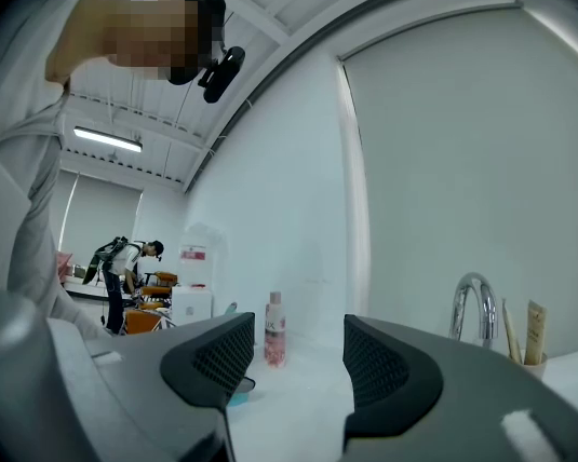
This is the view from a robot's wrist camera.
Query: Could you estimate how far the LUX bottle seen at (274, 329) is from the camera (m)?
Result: ~0.400 m
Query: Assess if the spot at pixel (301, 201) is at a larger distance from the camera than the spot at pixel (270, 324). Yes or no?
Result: yes
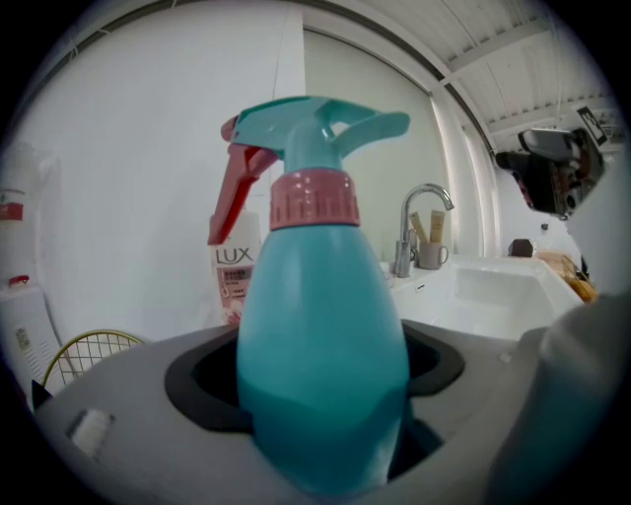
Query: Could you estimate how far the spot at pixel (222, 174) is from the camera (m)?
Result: ~0.275 m
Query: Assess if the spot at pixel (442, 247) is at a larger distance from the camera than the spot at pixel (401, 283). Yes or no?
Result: yes
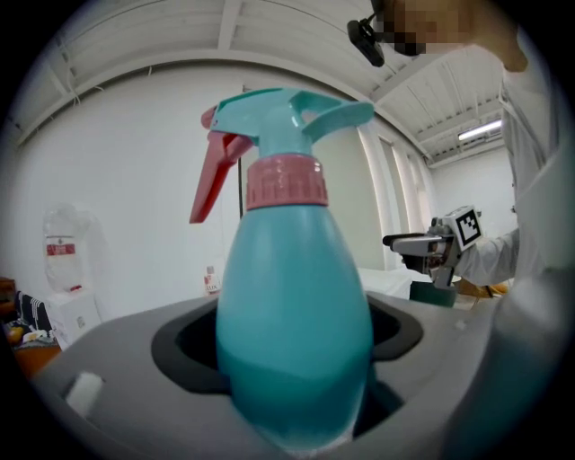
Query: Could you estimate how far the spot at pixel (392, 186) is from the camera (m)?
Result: ~1.465 m
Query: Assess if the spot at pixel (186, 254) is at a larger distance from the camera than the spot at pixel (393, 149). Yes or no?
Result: no
